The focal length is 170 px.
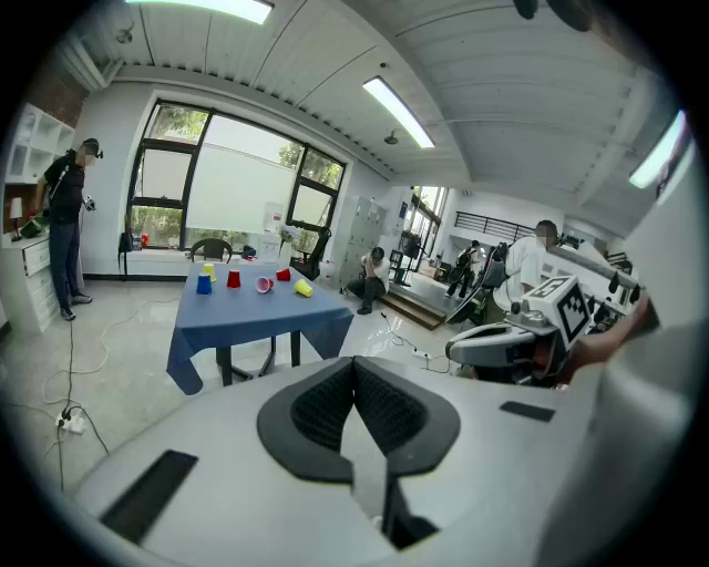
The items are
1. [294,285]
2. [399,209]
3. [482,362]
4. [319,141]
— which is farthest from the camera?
[399,209]

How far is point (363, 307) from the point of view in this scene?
2.629 m

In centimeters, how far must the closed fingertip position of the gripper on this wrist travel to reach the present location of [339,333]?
78.4

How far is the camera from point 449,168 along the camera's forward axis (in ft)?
8.739

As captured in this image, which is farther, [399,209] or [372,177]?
[399,209]

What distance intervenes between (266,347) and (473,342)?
5.263 ft

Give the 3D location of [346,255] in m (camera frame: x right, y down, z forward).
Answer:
(-0.108, -0.429, 3.168)

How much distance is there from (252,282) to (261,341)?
2.920ft

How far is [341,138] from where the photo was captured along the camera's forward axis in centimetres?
258.6

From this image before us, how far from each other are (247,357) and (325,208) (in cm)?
309.1

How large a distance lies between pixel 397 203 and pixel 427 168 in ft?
4.478

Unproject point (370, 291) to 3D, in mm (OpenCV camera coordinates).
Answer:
(291, 221, 2585)

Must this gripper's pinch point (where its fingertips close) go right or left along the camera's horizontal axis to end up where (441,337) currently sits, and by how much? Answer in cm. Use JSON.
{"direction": "right", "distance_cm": 141.0}

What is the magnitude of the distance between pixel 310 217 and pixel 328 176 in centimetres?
94.9

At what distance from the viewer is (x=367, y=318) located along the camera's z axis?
247.6 centimetres

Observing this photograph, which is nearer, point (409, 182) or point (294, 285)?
point (294, 285)

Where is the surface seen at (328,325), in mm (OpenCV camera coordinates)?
(-133, 271, 926)

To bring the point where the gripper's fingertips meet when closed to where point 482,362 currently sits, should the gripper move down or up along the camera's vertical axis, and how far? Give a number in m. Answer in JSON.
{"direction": "down", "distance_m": 0.036}

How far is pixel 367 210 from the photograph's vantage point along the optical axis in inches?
123.33

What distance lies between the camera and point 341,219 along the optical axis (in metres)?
3.230

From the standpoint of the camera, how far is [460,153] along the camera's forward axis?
1.830m

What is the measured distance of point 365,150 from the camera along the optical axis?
2987mm

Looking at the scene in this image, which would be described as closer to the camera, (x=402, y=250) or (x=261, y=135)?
(x=261, y=135)

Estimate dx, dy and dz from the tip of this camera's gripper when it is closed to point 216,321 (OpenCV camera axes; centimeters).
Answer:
(-43.8, 8.8, 32.8)

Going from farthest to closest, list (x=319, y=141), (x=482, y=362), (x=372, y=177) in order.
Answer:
(x=372, y=177), (x=319, y=141), (x=482, y=362)

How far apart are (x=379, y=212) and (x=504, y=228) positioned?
197.77 inches

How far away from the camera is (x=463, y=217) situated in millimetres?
5483
